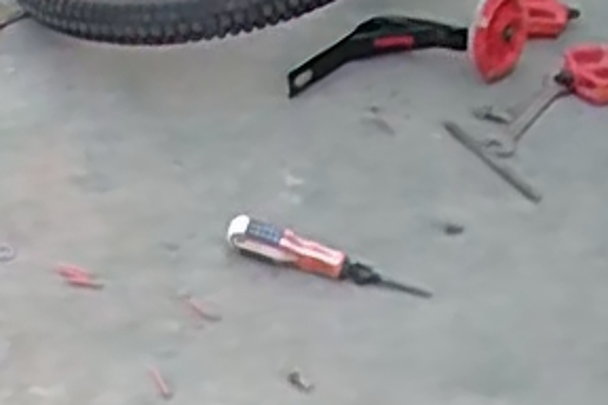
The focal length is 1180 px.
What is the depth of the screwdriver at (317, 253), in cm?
110.8
